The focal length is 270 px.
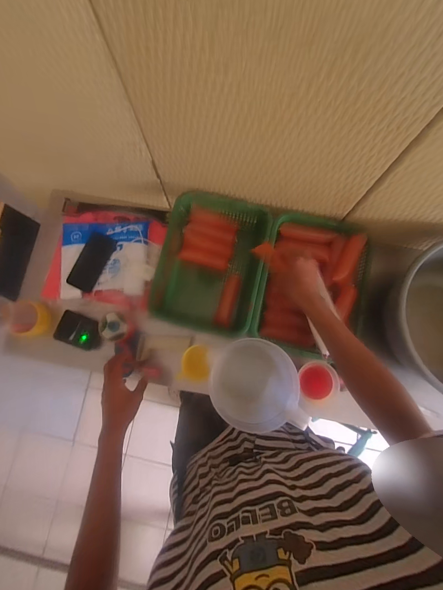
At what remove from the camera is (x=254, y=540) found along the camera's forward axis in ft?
0.902

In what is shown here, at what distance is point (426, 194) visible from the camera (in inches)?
21.26

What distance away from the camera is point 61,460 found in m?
1.683

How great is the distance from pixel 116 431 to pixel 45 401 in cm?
160.0

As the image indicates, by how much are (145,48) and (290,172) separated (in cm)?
33.6

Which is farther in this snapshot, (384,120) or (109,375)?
(109,375)

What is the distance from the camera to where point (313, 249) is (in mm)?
728

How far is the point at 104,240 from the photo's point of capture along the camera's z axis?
2.467 feet

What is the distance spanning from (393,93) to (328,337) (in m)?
0.376

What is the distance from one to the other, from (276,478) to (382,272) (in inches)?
29.69

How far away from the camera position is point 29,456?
5.353 ft

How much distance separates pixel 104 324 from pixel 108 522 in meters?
0.423

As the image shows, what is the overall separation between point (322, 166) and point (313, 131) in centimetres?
8.6

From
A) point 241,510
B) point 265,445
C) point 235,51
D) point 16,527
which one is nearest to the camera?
point 241,510

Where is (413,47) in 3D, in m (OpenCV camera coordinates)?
(0.224, -0.290, 0.312)

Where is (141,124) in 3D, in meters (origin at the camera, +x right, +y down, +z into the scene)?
(-0.169, -0.360, 0.563)

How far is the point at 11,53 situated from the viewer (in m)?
0.464

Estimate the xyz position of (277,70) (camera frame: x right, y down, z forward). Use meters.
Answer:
(0.081, -0.321, 0.380)

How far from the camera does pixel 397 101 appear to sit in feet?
1.233

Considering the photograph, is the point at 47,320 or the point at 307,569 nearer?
the point at 307,569

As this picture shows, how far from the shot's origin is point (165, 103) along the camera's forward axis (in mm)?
490

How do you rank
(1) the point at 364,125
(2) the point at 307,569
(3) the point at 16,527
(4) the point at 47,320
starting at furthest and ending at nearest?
1. (3) the point at 16,527
2. (4) the point at 47,320
3. (1) the point at 364,125
4. (2) the point at 307,569

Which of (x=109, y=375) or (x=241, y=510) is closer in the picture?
(x=241, y=510)
